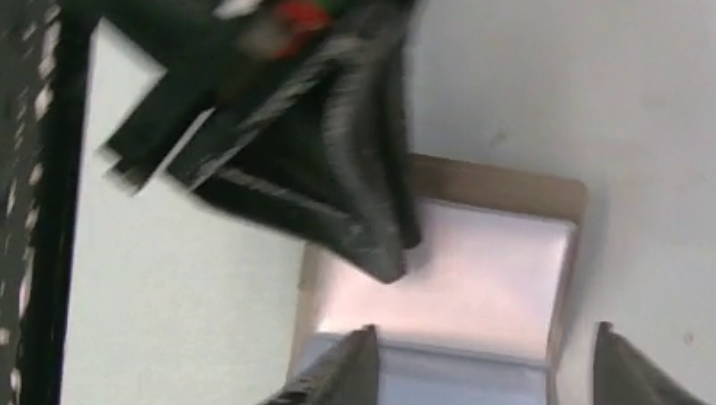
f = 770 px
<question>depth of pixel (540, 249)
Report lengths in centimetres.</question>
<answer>27.6 centimetres.</answer>
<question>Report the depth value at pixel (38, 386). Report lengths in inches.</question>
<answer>Somewhere near 12.1 inches.</answer>
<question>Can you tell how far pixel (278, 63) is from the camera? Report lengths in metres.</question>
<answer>Pixel (278, 63) sits about 0.189 metres away.</answer>
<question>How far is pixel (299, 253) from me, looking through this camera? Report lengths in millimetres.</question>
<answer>Maybe 315 millimetres.</answer>
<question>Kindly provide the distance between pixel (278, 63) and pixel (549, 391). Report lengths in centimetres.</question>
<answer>Roughly 17.8 centimetres.</answer>
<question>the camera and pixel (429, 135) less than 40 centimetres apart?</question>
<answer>yes</answer>
